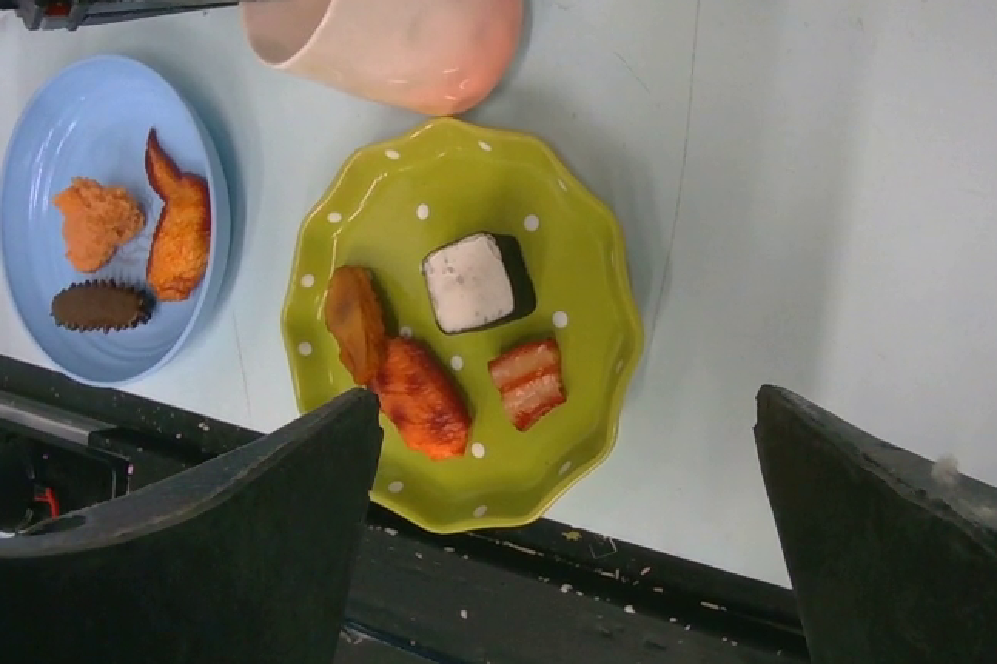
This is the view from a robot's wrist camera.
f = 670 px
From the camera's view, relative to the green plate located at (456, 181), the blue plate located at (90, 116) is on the left.
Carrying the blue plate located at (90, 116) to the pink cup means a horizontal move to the right in the frame.
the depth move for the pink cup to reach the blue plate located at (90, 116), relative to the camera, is farther
